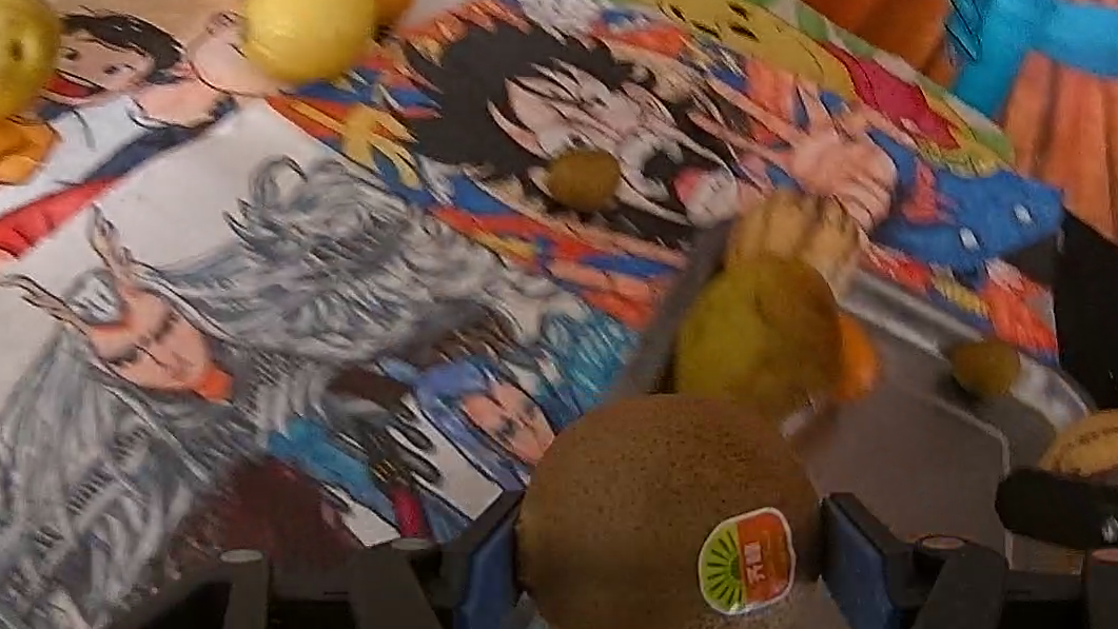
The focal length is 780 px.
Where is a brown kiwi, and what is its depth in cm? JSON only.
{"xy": [659, 525], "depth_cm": 12.1}
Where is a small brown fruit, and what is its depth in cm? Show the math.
Location: (582, 177)
Opposite edges: (556, 156), (612, 204)
Size in pixels = √((612 − 556)² + (204 − 156)²) = 74 px
Real size ≈ 2.8 cm
Distance = focal length × real size ÷ size in pixels = 780 × 2.8 ÷ 74 = 29.5 cm
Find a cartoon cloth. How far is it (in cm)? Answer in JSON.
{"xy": [176, 262], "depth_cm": 19.4}
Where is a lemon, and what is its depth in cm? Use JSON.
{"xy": [310, 14], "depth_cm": 25.9}
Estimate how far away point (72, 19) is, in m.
0.246
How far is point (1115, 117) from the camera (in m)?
0.803
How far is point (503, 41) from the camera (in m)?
0.377
